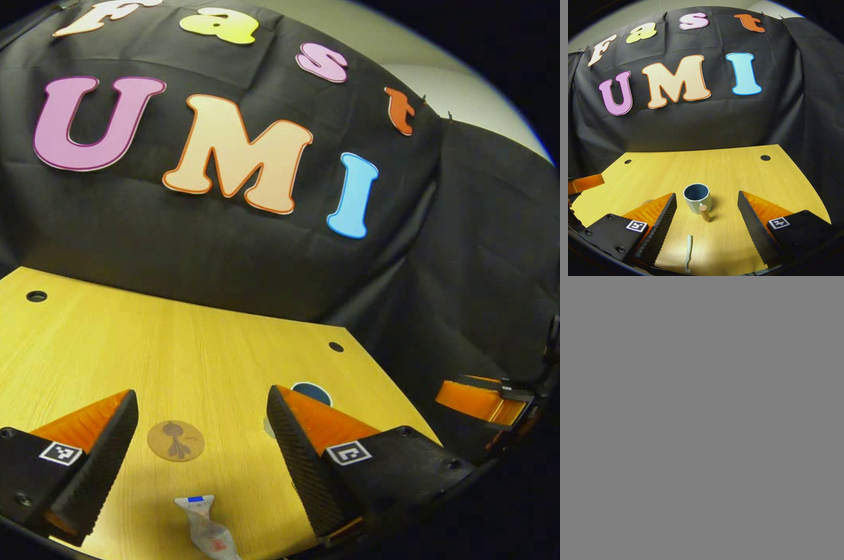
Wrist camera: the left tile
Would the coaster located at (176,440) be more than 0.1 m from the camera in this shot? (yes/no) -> yes
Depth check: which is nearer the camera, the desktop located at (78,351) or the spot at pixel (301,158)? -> Looks like the desktop located at (78,351).
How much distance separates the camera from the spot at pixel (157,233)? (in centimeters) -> Its depth is about 53.6 cm.
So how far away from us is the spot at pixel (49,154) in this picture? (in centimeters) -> It's roughly 32.2 cm from the lens.
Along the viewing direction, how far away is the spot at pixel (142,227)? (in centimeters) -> That's 51.3 cm.
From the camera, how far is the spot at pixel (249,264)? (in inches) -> 26.3 in.
